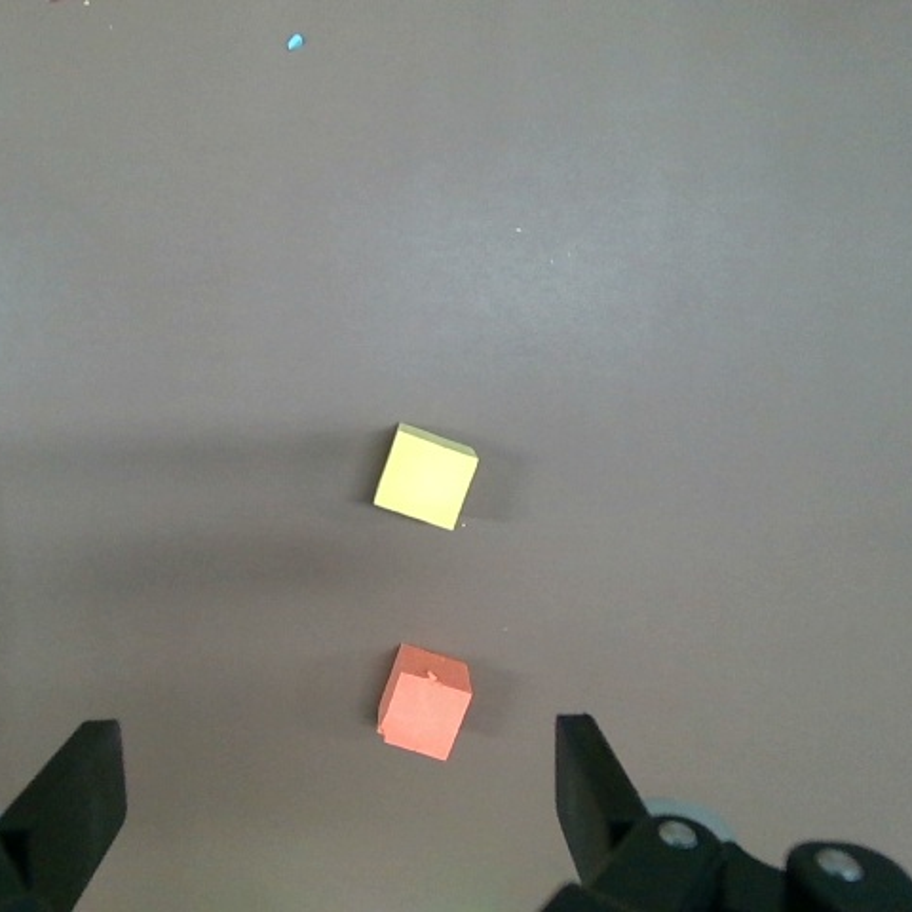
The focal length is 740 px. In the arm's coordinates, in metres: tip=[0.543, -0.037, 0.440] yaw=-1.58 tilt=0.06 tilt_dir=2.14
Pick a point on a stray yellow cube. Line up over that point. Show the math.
Stray yellow cube: pixel (430, 470)
Going straight down, the gripper lands at: (396, 463)
Gap right in the image: about 0.025 m
Gap up in the image: about -0.005 m
Image right, in the arm's axes = (cos(yaw), sin(yaw)) = (cos(-1.58), sin(-1.58)) = (-0.009, -1.000)
Image up, in the arm's axes = (-sin(yaw), cos(yaw)) = (1.000, -0.009)
Move = gap right * image right + gap up * image up = 0.025 * (-0.009, -1.000) + (-0.005) * (1.000, -0.009) = (-0.005, -0.025) m
New position = tip + move = (0.543, -0.037) + (-0.005, -0.025) = (0.538, -0.062) m
Length of the move = sqrt((-0.005)^2 + (-0.025)^2) = 0.025 m
Lined up to begin with (within 0.02 m)? 0.025 >= 0.02, so no
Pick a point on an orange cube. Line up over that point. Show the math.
Orange cube: pixel (426, 698)
Going straight down, the gripper lands at: (396, 463)
Gap right in the image: about 0.022 m
Gap up in the image: about -0.185 m
Image right, in the arm's axes = (cos(yaw), sin(yaw)) = (cos(-1.58), sin(-1.58)) = (-0.009, -1.000)
Image up, in the arm's axes = (-sin(yaw), cos(yaw)) = (1.000, -0.009)
Move = gap right * image right + gap up * image up = 0.022 * (-0.009, -1.000) + (-0.185) * (1.000, -0.009) = (-0.185, -0.020) m
New position = tip + move = (0.543, -0.037) + (-0.185, -0.020) = (0.358, -0.057) m
Length of the move = sqrt((-0.185)^2 + (-0.020)^2) = 0.186 m
Lined up to begin with (within 0.02 m)? 0.186 >= 0.02, so no
